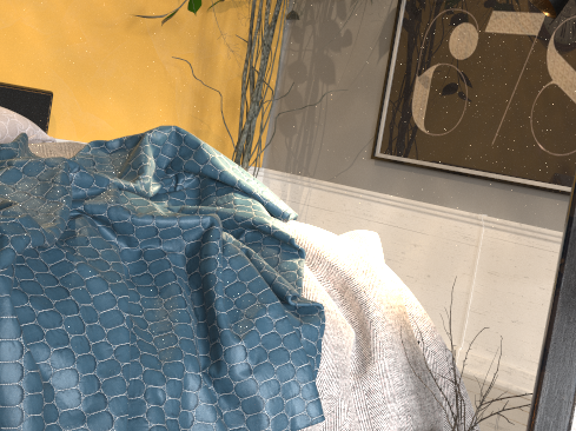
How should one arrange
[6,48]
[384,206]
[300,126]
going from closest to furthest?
[6,48]
[384,206]
[300,126]

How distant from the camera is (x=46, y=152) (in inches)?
108

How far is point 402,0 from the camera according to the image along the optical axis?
4267 millimetres

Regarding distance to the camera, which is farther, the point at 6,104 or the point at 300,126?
the point at 300,126

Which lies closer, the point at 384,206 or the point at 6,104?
the point at 6,104

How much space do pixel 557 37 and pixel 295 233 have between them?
1655 millimetres

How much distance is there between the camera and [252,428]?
1.98m

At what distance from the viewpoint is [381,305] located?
2324 millimetres

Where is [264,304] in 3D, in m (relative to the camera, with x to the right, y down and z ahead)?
(-0.05, 0.17, 2.06)

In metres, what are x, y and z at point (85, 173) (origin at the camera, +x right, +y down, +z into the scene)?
(-0.40, -0.08, 2.11)

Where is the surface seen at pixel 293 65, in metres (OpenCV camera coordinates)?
(0.03, -0.69, 4.79)

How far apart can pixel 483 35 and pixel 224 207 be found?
6.04ft

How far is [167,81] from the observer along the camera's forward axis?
4.48 metres

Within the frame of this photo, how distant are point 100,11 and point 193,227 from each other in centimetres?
234

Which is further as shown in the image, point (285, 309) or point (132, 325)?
point (285, 309)

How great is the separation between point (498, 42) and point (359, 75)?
2.49 feet

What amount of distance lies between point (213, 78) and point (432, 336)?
7.85 feet

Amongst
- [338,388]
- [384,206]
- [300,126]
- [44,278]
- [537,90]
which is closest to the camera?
[44,278]

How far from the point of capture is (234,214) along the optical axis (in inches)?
93.1

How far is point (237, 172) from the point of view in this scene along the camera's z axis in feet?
8.40

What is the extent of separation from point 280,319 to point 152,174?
2.02 feet

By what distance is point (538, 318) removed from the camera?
366 centimetres

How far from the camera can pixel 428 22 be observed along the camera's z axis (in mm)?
4150
